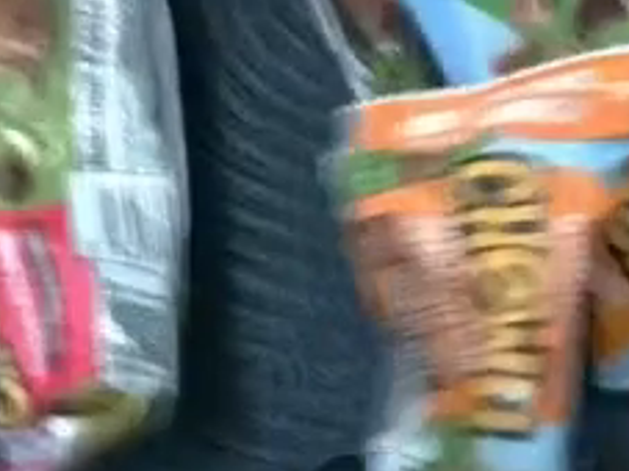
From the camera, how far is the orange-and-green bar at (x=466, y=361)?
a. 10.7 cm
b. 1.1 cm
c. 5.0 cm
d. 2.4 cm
a

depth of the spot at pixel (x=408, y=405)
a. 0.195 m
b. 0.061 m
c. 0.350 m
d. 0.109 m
d

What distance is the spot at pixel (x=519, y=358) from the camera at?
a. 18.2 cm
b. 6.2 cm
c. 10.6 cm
c

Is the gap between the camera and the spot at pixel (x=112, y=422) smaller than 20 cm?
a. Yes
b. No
a

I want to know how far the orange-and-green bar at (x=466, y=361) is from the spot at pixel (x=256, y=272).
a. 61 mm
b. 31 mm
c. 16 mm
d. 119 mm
a

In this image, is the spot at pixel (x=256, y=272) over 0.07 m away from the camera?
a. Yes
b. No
a

